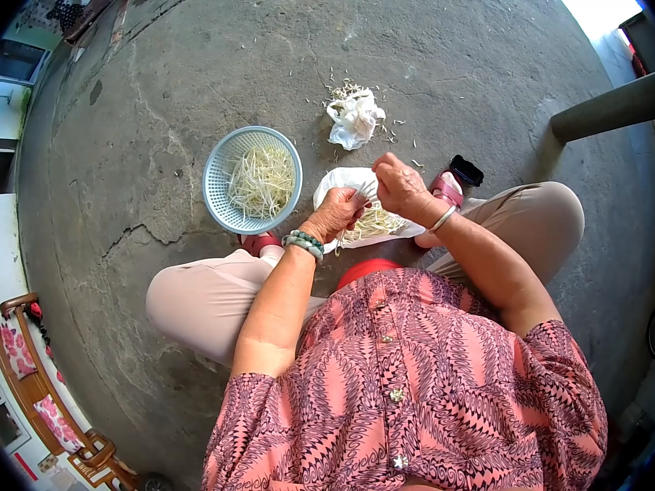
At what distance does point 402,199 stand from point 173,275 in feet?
1.250

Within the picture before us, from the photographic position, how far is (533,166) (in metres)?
0.634

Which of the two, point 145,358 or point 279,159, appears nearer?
point 279,159

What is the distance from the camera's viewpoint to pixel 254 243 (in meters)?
0.698

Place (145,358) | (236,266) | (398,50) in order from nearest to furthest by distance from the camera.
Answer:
(236,266) < (398,50) < (145,358)

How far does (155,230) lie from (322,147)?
710 mm

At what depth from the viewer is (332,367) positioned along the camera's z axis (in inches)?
8.70

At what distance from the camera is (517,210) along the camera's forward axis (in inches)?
12.23

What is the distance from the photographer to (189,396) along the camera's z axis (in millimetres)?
960

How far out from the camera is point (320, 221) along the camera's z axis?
40.1 cm

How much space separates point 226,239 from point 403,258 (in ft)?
1.826

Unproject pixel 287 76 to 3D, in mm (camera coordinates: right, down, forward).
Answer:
(-131, -549, 677)

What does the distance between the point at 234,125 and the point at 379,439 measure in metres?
0.862

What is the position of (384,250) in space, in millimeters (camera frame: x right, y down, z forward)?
(160, 13, 692)

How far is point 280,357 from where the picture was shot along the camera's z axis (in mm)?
307

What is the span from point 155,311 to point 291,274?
23.1cm

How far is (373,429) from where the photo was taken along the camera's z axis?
0.165 m

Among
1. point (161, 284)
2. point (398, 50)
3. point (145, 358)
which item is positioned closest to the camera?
point (161, 284)

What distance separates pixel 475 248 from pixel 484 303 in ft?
0.318

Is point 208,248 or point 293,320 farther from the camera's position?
point 208,248

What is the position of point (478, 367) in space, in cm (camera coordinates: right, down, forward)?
(13.6, 11.0, 17.7)

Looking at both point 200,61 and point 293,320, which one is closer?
point 293,320

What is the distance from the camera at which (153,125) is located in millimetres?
777
